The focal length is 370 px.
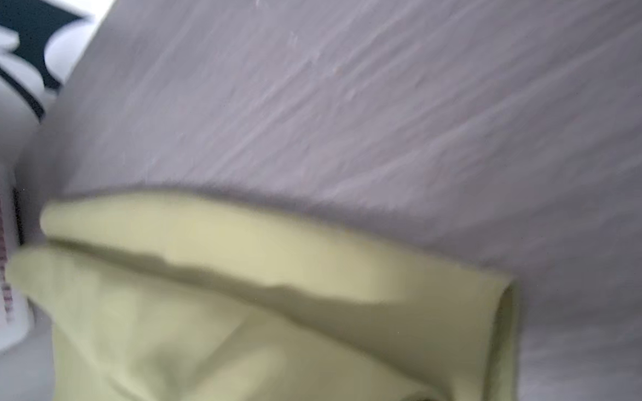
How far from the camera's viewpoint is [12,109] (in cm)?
44.4

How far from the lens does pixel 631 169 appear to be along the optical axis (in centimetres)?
9.3

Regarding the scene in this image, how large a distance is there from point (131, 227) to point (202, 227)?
0.078 metres

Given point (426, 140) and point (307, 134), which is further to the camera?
point (307, 134)

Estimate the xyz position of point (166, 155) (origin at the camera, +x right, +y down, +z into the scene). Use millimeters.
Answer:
(-98, -26, 249)

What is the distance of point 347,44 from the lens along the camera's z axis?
0.157 m

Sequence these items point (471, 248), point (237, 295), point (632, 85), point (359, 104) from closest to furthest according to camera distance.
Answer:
point (632, 85) → point (471, 248) → point (359, 104) → point (237, 295)

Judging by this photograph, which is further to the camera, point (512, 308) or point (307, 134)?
point (307, 134)

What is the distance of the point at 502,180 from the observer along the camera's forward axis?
114 mm

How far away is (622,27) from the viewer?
97mm

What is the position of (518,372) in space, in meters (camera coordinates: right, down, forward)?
(0.062, 0.051, 0.107)

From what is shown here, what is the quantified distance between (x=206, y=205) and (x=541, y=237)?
16.0 cm

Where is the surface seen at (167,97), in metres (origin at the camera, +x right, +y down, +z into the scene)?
(-0.096, -0.060, 0.249)

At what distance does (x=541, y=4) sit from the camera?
0.110 metres

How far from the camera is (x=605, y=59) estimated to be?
9.9cm

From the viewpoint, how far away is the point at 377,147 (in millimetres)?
145

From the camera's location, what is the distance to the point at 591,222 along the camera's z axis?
0.098 metres

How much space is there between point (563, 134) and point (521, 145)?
0.038 feet

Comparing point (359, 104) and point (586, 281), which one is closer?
point (586, 281)

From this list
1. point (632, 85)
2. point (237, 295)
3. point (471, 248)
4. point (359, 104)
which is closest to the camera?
point (632, 85)

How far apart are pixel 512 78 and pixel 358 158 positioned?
6.1cm

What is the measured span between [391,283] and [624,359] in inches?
2.75
